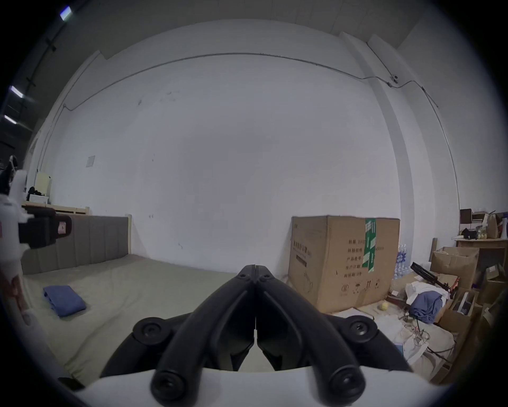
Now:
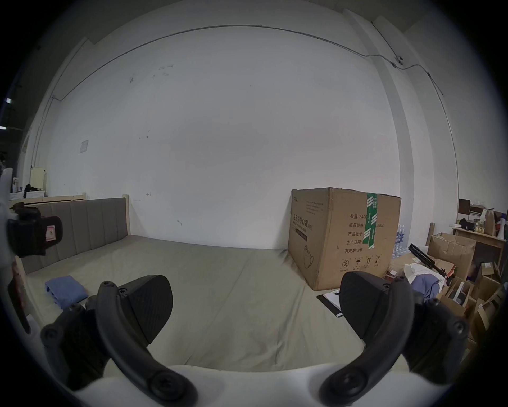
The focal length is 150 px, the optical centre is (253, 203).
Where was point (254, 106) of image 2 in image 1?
[255, 133]
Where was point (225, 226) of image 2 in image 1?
[225, 252]
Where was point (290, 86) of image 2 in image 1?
[290, 113]
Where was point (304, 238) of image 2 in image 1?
[304, 264]
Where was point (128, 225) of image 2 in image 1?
[129, 245]
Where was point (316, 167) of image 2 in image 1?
[316, 193]
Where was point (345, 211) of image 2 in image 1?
[343, 237]
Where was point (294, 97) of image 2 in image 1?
[294, 124]
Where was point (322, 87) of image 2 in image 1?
[321, 113]
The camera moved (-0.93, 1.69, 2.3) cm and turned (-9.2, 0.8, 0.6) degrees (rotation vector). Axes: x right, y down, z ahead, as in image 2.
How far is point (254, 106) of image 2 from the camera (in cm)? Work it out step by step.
Match in image 1: (255, 133)
Lens distortion: too large to triangulate
Depth: about 114.2 cm
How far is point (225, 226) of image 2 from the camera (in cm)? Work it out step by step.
Match in image 1: (225, 252)
Lens distortion: small
Without the rotation = (225, 252) rotated by (9.2, -0.8, -0.6) degrees = (224, 227)
Shift in x = 224 - 225 = -1 px, too small to triangulate
Depth: about 119.9 cm
